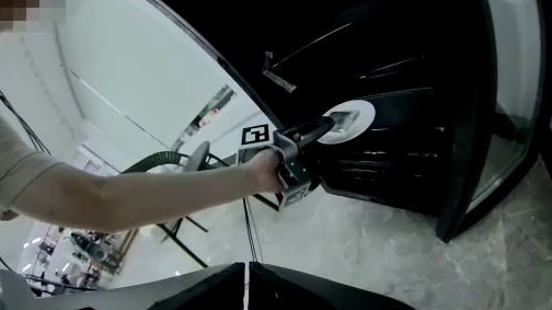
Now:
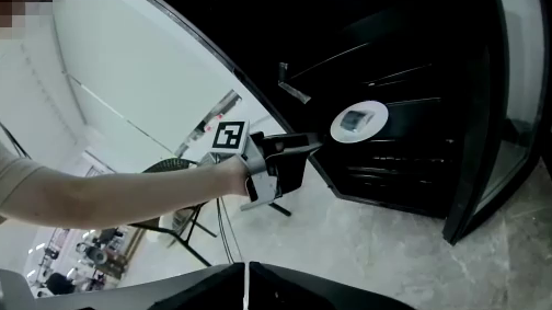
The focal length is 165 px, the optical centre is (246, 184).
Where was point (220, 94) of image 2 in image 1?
[215, 89]
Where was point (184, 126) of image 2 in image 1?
[180, 121]
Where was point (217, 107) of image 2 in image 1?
[212, 103]
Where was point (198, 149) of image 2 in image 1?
[193, 144]
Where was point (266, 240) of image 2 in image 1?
[256, 235]
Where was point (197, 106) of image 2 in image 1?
[192, 101]
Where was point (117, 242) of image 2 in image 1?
[113, 237]
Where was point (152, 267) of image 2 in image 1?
[146, 262]
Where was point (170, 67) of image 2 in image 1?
[166, 61]
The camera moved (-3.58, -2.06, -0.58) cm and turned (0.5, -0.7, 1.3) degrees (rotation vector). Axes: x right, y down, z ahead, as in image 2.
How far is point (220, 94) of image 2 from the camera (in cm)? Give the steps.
In image 1: (215, 89)
Lens distortion: too large to triangulate
Depth ≈ 103.4 cm
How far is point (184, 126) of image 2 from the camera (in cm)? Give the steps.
In image 1: (180, 121)
Lens distortion: small
Without the rotation = (180, 121) rotated by (-0.5, 0.7, -1.3) degrees = (181, 124)
Shift in x = 181 − 184 = -3 px, too small to triangulate
Depth ≈ 148.9 cm
